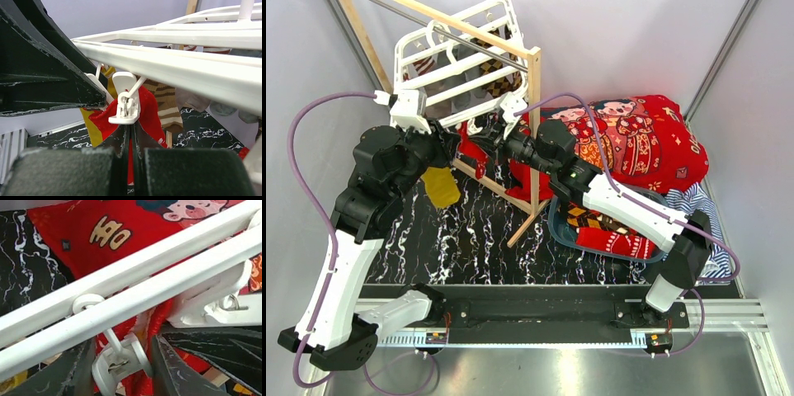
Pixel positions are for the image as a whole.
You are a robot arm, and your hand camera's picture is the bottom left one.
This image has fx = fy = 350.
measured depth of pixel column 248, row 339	15.6 cm
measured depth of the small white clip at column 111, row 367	13.5 cm
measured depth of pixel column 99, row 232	57.9 cm
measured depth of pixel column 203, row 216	57.7 cm
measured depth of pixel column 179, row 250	12.5 cm
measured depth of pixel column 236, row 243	12.0 cm
